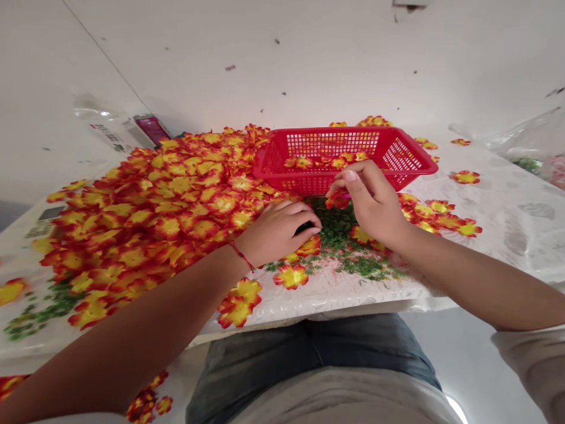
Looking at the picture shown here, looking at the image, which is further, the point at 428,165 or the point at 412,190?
the point at 412,190

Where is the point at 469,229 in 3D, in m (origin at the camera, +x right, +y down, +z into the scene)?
(0.347, 0.044, 0.296)

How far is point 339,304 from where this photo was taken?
0.847 ft

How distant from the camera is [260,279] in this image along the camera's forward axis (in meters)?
0.297

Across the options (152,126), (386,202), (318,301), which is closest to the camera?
(386,202)

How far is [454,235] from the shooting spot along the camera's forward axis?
29.7cm

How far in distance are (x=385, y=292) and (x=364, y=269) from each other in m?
0.048

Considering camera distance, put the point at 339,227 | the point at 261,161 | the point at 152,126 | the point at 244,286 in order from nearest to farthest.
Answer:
the point at 244,286 → the point at 339,227 → the point at 261,161 → the point at 152,126

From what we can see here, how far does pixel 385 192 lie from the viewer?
0.686 ft

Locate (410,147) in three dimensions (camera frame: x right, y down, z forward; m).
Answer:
(0.275, -0.184, 0.357)

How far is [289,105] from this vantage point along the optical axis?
591mm

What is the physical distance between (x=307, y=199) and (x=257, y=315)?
281mm

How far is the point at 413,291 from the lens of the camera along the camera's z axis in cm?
25.1

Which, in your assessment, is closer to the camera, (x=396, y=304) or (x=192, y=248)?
(x=192, y=248)

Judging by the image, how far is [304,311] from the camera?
26.3 cm

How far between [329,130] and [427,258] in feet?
1.485

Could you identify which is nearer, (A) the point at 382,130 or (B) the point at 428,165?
(B) the point at 428,165

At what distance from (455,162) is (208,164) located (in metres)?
0.631

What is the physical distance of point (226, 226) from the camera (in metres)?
0.339

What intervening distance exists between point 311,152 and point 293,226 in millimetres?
403

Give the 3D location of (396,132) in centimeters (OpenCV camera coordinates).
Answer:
(28.0, -25.8, 41.3)

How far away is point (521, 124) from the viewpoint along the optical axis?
627mm

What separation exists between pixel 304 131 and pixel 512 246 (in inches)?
21.27
